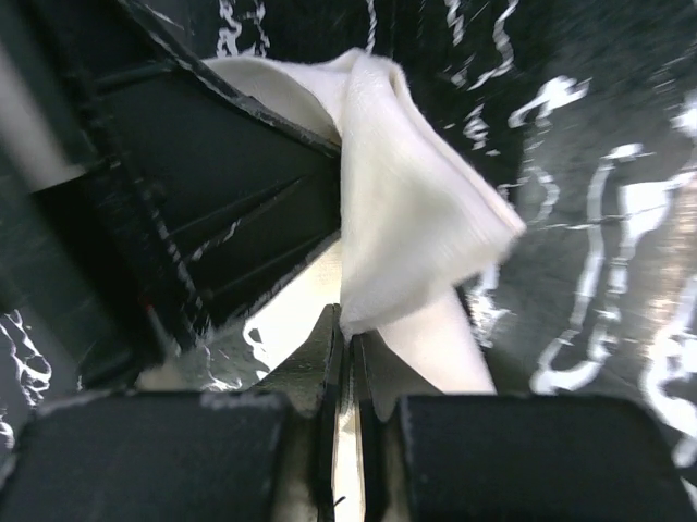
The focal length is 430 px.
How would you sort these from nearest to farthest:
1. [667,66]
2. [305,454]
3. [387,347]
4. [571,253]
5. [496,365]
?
[305,454] → [387,347] → [667,66] → [571,253] → [496,365]

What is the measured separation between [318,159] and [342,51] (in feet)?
0.17

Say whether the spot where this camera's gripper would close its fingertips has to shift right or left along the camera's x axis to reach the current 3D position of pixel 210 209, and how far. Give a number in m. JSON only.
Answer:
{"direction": "left", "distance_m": 0.034}

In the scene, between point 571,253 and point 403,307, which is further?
point 571,253

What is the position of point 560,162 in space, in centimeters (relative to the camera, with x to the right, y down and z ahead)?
(7.1, -3.5, 14.4)

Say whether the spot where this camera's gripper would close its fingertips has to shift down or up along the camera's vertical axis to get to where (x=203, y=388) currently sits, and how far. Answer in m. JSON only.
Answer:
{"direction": "down", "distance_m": 0.045}

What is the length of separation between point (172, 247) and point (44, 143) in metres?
0.03

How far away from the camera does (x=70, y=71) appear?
69 mm

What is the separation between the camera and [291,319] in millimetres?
188

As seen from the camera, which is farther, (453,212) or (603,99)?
(603,99)

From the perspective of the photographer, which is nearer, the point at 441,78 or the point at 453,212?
the point at 453,212

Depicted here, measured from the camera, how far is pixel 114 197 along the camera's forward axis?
0.260ft

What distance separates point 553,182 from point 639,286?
0.164 ft

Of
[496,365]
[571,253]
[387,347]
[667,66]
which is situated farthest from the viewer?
[496,365]

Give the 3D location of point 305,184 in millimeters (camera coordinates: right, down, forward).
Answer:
(-14, -24, 124)

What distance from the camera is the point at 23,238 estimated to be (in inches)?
2.64

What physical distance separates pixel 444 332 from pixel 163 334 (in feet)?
0.36

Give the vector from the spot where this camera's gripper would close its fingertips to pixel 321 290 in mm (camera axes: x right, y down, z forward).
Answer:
(-10, -9, 18)

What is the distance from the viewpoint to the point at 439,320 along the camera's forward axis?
0.17m

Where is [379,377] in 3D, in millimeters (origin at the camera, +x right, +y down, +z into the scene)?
(5, 23, 87)

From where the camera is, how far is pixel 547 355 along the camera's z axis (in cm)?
17.0

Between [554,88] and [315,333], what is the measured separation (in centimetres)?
10.9

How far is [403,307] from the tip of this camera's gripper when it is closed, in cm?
3.0

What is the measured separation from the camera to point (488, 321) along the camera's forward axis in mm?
171

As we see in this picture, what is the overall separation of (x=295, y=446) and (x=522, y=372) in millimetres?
156

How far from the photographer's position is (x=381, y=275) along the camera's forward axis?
5.03 inches

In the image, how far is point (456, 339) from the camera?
16.9 cm
